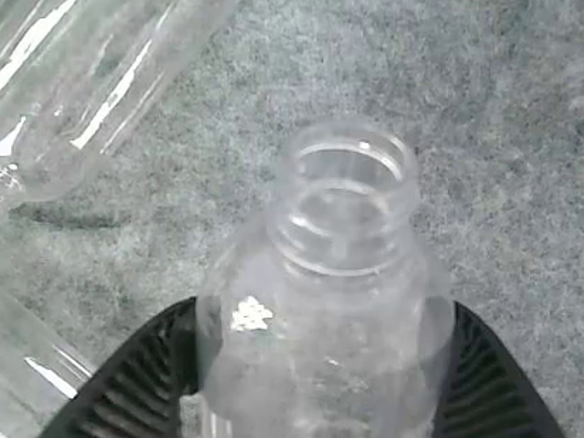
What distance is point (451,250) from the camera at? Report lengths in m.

0.196 metres

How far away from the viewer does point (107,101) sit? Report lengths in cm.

20.2 centimetres

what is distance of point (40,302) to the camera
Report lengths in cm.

21.2 centimetres

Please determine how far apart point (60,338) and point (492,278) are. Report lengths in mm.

139 millimetres

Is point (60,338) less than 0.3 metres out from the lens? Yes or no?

yes

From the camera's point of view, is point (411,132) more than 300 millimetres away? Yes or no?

no

